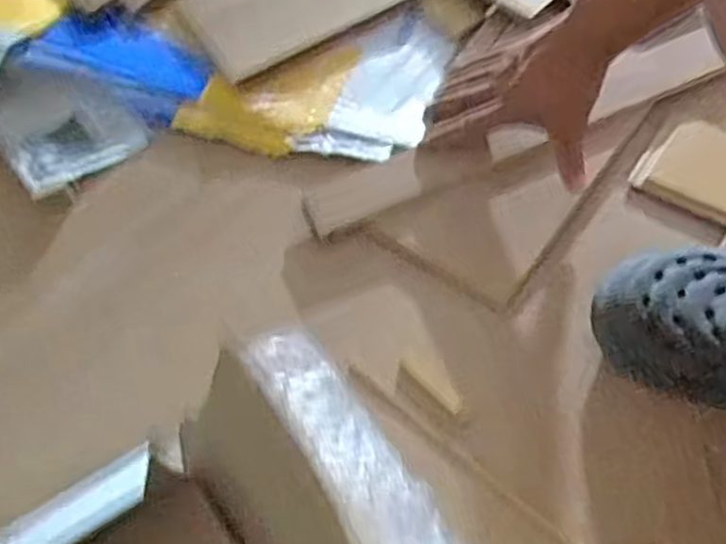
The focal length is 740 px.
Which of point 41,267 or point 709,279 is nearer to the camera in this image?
point 709,279

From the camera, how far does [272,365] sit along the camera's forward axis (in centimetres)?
45.1

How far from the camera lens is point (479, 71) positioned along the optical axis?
710 millimetres

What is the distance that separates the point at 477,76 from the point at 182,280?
0.34 m

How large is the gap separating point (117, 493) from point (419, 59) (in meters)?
0.53

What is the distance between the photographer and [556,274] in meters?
0.67

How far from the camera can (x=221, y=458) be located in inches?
19.81

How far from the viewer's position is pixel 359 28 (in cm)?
79.2

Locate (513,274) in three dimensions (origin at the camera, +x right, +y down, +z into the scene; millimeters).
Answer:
(135, 2, 670)

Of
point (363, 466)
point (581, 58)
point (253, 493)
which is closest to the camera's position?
point (363, 466)

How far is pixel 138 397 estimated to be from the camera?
0.68 m

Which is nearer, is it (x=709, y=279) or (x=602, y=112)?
(x=709, y=279)

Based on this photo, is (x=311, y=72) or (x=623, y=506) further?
(x=311, y=72)

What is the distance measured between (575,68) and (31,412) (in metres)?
0.59

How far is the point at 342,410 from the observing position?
1.466 feet

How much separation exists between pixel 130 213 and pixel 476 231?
32.8cm

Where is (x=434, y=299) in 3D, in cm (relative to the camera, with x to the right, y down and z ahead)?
(6.4, 2.5, 66.3)

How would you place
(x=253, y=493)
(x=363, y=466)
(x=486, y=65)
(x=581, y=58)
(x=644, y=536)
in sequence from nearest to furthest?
(x=363, y=466), (x=253, y=493), (x=644, y=536), (x=581, y=58), (x=486, y=65)

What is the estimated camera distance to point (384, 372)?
2.048 ft

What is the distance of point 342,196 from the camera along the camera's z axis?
70.5 centimetres

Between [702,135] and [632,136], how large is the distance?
0.07m

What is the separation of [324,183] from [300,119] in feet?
0.26

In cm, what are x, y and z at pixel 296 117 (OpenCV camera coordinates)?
(-6.8, -15.7, 74.6)
